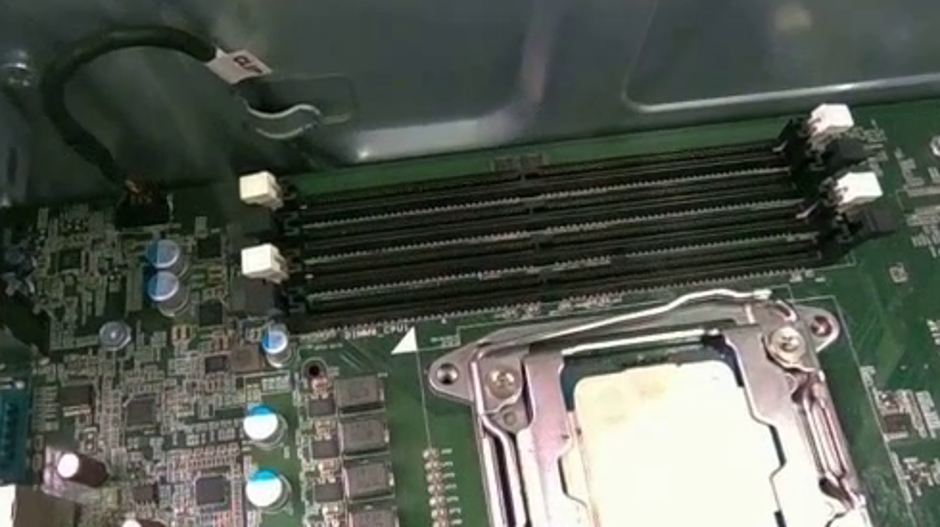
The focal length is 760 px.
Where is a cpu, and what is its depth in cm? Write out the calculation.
Position in the image: (672, 462)
Endpoints: (584, 471), (775, 451)
Apparent size = √((775 - 584)² + (471 - 451)²) = 192 px
Actual size ≈ 4.4 cm
Depth = focal length × actual size / apparent size = 760 × 4.4 / 192 = 17.4 cm
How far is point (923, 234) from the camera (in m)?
0.200
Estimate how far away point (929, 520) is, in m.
0.173
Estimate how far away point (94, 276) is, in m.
0.200
